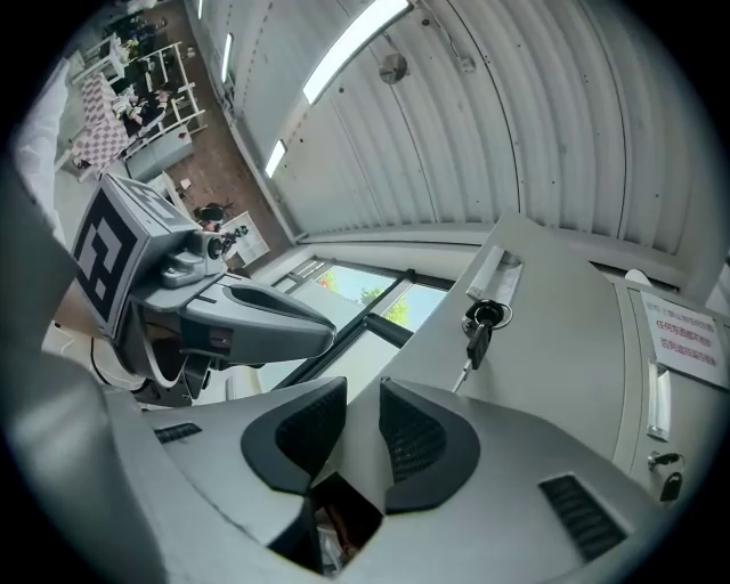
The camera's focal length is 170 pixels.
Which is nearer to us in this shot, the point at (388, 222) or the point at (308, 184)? the point at (388, 222)
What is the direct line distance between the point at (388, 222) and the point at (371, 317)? 1.18 m
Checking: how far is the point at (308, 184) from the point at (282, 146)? 0.83 m
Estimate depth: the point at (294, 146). 2.12 m
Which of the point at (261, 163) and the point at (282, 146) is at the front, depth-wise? the point at (282, 146)
